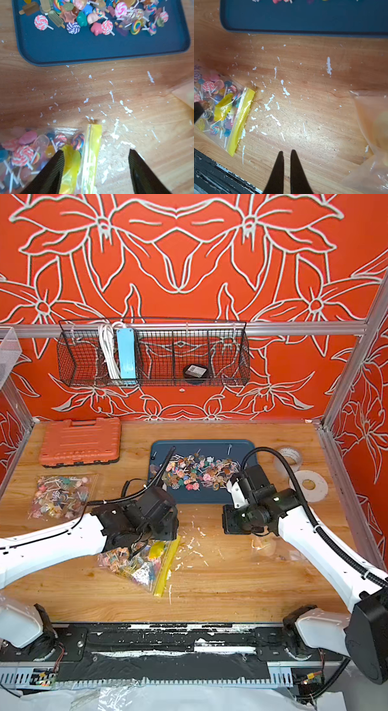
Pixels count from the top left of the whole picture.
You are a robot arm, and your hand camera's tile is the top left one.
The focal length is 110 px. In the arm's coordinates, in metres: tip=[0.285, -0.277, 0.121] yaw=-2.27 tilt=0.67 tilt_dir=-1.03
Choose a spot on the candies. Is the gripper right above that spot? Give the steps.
Candies: pixel (22, 155)
Spot straight below the gripper: (81, 134)
Error right in the picture: about -0.081 m
Error up in the picture: about -0.019 m
Picture right, in the arm's axes = (cos(yaw), sin(yaw)) = (cos(-2.27), sin(-2.27)) = (-0.644, -0.765)
Picture up, in the arm's axes = (-sin(yaw), cos(yaw)) = (0.765, -0.644)
Move = error right * picture right + error up * picture up = -0.081 * (-0.644, -0.765) + (-0.019) * (0.765, -0.644) = (0.038, 0.074) m
New position = tip + move = (0.285, -0.277) + (0.038, 0.074) = (0.323, -0.203) m
Distance to move = sqrt(0.038^2 + 0.074^2) = 0.083 m
Lined up (within 0.02 m)? 0.083 >= 0.02, so no
